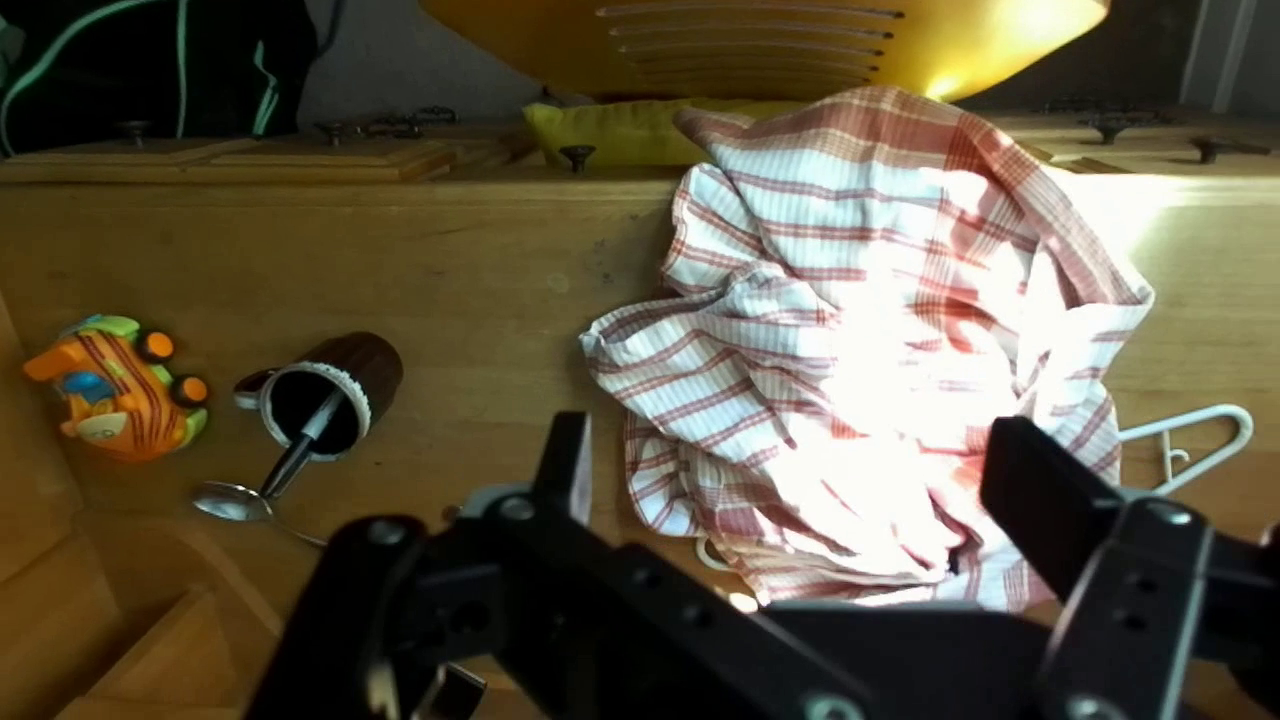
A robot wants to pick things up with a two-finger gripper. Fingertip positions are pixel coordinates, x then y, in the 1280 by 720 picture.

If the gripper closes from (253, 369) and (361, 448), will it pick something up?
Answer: Yes

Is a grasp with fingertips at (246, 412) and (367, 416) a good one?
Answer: No

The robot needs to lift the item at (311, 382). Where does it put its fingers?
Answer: [[265, 365], [360, 457]]

